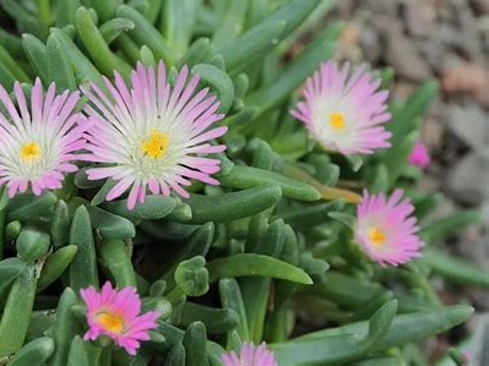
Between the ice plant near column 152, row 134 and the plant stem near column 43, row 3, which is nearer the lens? the ice plant
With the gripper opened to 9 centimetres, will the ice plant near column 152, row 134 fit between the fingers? yes
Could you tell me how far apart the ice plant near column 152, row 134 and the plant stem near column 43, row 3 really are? approximately 8.8 centimetres
